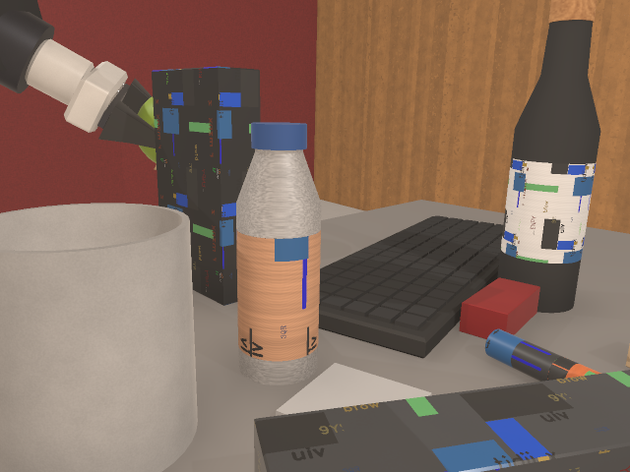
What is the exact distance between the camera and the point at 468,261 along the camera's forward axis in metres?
0.481

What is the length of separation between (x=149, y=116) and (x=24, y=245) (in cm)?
29.0

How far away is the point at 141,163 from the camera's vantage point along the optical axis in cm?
357.4

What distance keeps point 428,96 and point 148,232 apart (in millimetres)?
3345

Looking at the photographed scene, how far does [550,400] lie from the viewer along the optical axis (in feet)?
0.692

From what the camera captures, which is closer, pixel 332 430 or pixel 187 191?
pixel 332 430

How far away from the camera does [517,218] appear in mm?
400

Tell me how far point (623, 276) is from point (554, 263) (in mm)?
152

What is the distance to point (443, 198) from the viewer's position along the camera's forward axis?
11.118 ft

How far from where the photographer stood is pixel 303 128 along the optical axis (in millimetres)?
271

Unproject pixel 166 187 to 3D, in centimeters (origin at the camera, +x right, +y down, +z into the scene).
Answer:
(-12.5, -4.1, 43.7)

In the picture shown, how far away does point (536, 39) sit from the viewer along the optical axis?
2749 mm

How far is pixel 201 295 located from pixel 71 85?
24.2 centimetres

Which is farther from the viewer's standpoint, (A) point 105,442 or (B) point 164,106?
(B) point 164,106

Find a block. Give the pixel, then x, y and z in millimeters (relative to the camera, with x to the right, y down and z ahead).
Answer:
(499, 308), at (124, 49, 350)

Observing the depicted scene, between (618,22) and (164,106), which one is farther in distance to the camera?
(618,22)

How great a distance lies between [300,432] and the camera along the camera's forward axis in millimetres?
187

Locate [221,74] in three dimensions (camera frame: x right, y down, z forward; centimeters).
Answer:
(-6.5, -11.2, 36.0)
